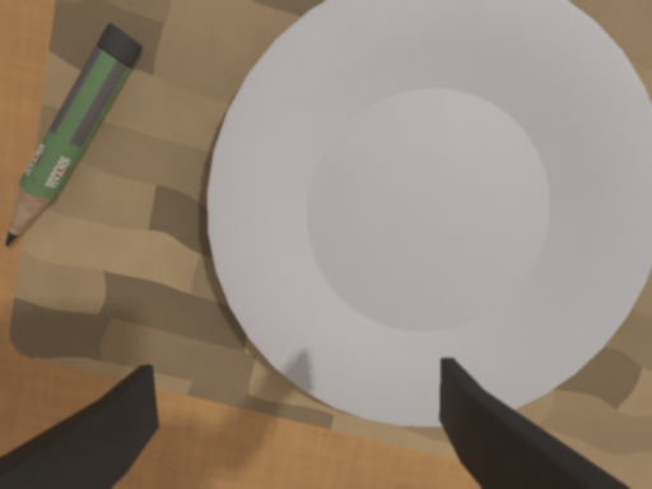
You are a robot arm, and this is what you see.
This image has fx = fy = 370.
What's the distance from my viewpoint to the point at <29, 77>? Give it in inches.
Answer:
The camera is 8.4 in from the point at <29, 77>.
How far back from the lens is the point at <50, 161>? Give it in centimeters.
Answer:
20.2 cm from the camera.
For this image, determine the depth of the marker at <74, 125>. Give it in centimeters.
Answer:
That's 20.0 cm.
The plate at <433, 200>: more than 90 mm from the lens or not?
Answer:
yes
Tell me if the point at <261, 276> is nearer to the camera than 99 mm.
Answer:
no
